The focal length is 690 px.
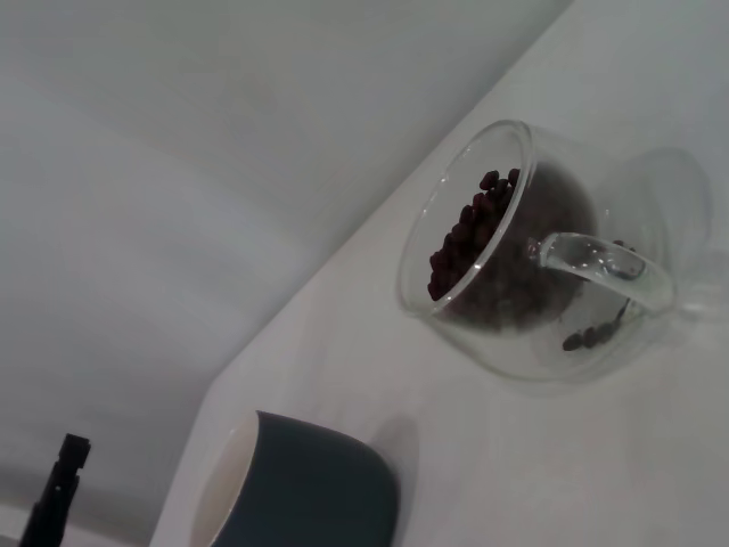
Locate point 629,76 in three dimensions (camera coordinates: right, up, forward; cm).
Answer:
(13.3, 10.3, 36.0)

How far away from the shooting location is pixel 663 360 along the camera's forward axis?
0.252 metres

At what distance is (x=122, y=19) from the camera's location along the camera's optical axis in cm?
54.0

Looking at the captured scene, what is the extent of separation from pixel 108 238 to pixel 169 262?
0.067 m

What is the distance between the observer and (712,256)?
0.253m

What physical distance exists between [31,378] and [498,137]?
928 millimetres

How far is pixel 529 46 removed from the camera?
51.4 cm

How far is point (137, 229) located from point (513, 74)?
431 millimetres

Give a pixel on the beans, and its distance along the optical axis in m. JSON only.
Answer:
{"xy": [473, 228], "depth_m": 0.298}

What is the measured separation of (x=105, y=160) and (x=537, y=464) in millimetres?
528

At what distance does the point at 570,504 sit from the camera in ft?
0.857

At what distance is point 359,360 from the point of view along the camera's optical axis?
0.515 meters

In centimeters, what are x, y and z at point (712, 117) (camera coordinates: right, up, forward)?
(14.0, 6.5, 28.8)

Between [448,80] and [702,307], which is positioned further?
[448,80]

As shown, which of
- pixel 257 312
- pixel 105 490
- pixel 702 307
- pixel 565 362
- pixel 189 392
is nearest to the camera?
pixel 702 307

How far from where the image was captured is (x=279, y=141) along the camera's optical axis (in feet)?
2.021

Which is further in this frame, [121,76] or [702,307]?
[121,76]

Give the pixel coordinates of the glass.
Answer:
(519, 252)

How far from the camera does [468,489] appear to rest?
1.058ft
